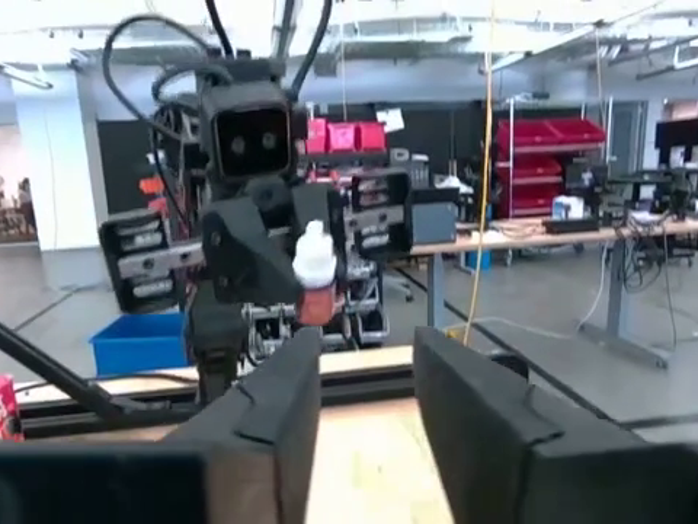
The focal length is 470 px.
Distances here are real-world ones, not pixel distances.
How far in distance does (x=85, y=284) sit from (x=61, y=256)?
700 millimetres

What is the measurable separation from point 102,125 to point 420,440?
504.5cm

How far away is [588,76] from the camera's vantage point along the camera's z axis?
5207 millimetres

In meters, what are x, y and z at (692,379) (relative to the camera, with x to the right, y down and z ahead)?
(1.742, 0.595, 2.478)

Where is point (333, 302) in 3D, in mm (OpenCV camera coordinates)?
(-7, 18, 213)

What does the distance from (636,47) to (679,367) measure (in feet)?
12.787

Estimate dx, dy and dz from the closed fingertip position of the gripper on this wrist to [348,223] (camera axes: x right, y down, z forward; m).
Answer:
(-0.004, -0.043, 0.183)

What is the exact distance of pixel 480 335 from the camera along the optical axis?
313.4cm

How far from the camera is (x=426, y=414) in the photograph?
0.315 ft

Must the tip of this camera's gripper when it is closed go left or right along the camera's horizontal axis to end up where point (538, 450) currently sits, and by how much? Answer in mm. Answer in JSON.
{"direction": "right", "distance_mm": 19}

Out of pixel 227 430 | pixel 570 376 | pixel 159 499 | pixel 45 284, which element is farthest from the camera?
pixel 45 284

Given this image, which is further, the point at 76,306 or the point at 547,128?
the point at 547,128

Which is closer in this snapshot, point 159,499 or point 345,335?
point 159,499

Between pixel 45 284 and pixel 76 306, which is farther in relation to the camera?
pixel 45 284

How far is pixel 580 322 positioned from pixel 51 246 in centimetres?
514.5

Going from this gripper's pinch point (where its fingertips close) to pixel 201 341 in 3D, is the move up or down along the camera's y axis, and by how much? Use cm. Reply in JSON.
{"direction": "down", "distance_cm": 8.4}

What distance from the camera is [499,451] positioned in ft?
0.219

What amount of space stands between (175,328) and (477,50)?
14.230 ft

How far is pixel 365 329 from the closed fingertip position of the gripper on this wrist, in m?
2.311

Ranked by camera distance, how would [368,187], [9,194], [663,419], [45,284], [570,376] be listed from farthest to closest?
[9,194]
[45,284]
[570,376]
[663,419]
[368,187]

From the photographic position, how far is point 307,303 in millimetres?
209

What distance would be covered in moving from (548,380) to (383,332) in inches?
35.65

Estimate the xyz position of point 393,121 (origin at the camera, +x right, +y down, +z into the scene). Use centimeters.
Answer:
(44.0, -141.8, 479.0)

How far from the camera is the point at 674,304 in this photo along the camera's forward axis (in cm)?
356.4

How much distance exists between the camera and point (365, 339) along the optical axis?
2339 mm

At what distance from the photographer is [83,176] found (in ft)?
16.052

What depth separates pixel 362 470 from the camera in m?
0.516
